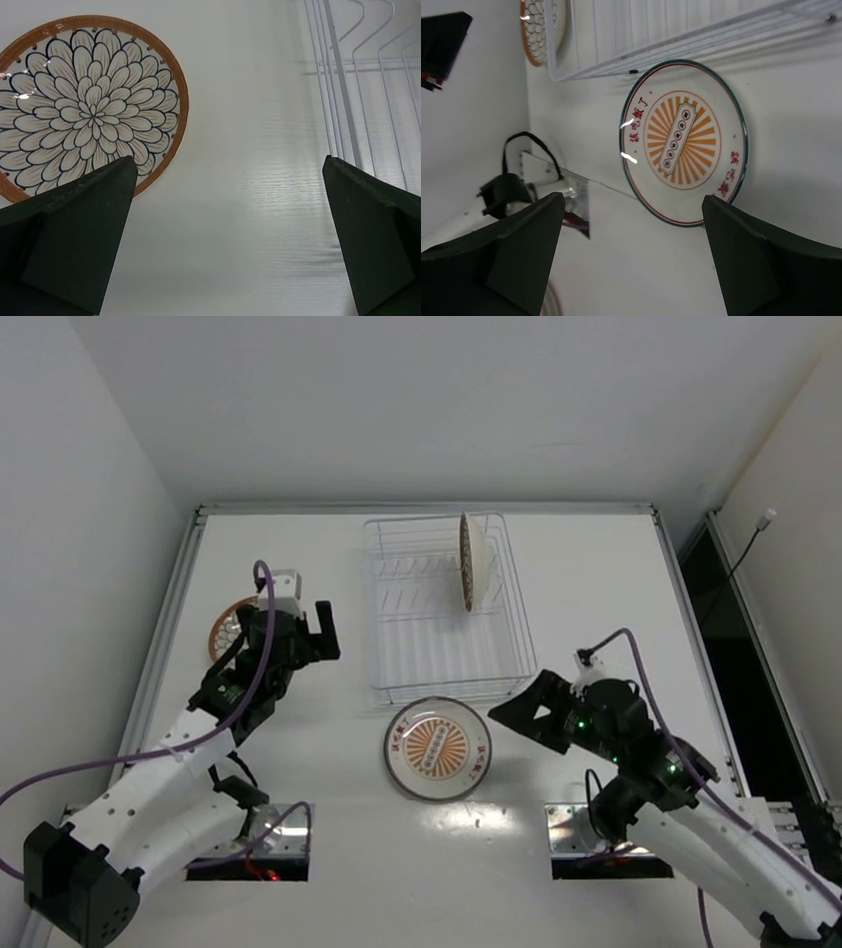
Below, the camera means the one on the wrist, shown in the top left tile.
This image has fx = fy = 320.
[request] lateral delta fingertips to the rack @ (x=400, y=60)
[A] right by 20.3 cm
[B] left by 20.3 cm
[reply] [A] right by 20.3 cm
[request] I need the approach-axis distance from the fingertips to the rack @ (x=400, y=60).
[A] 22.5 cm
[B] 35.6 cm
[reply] [A] 22.5 cm
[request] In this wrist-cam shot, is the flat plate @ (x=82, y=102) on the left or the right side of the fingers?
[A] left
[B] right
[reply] [A] left
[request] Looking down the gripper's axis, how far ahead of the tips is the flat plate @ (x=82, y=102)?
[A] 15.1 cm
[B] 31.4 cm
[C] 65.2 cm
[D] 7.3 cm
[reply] [A] 15.1 cm
